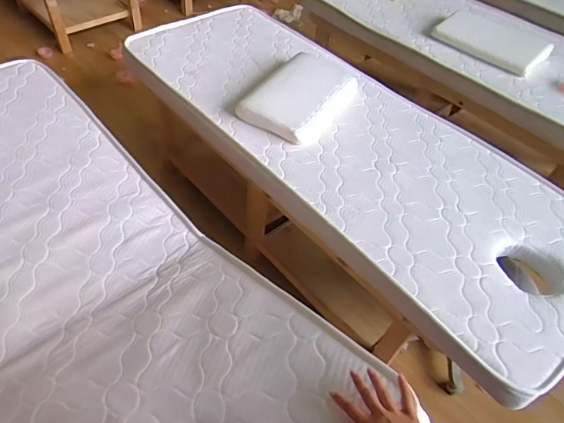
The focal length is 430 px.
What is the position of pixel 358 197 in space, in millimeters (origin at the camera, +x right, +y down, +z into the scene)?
(231, -43, 1336)

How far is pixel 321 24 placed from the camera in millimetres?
2567

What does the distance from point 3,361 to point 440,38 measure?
2173 millimetres

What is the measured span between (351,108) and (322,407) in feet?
3.957

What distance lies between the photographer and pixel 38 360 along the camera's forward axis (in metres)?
0.859

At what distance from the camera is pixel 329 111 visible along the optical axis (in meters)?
1.567

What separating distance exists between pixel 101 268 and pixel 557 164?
86.55 inches

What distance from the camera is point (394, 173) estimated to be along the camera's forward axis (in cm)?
145.2

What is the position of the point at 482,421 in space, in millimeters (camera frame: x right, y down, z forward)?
(736, 777, 1636)

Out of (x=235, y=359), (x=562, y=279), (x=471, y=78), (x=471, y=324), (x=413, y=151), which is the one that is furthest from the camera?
(x=471, y=78)

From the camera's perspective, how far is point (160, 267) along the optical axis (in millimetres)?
1069

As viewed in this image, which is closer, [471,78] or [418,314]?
[418,314]

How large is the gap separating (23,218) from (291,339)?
0.812 meters

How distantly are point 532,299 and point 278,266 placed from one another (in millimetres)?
919

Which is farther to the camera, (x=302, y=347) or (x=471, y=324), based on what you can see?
(x=471, y=324)

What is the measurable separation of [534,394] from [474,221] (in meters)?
0.509

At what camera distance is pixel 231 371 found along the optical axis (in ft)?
2.564

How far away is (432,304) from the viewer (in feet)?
3.715

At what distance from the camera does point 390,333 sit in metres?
1.459

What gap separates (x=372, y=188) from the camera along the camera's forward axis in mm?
1361

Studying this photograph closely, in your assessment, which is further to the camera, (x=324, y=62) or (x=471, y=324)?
(x=324, y=62)

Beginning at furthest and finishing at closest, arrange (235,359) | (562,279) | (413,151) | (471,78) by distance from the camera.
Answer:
1. (471,78)
2. (413,151)
3. (562,279)
4. (235,359)

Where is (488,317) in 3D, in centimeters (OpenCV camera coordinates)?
(53.4, 27.5, 115.0)
